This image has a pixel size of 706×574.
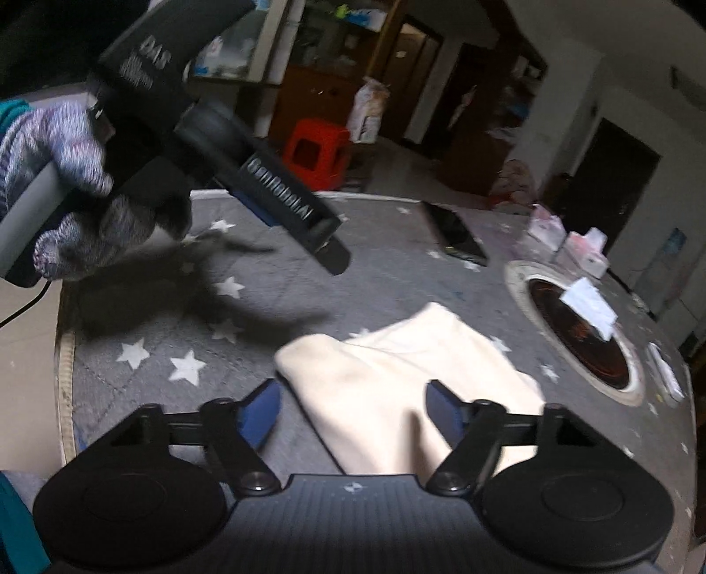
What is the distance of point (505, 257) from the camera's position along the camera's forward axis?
491 millimetres

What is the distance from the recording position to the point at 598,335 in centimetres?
42.2

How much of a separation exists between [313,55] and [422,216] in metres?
2.029

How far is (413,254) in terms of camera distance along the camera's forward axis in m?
0.377

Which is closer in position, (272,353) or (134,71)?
(134,71)

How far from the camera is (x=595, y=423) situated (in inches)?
9.95

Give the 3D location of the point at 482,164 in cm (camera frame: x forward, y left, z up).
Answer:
(350.7, -157.3, 171.4)

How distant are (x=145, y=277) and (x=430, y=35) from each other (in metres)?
5.259

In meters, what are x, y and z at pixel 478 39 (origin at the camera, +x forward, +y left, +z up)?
(3.212, -1.780, 3.753)

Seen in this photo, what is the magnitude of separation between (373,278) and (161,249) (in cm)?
19.5

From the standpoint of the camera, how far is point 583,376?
31.3 centimetres

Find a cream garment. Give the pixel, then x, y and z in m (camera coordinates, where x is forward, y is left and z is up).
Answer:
(397, 380), at (0.189, -0.027, -0.044)

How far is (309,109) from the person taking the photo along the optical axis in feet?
6.142

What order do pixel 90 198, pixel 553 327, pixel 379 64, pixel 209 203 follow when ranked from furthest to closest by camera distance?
pixel 379 64 → pixel 553 327 → pixel 209 203 → pixel 90 198

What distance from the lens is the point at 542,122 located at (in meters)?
3.117

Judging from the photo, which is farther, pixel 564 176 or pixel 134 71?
pixel 564 176

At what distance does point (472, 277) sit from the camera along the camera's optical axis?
0.387 m

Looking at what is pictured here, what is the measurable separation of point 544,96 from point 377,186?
2.730m
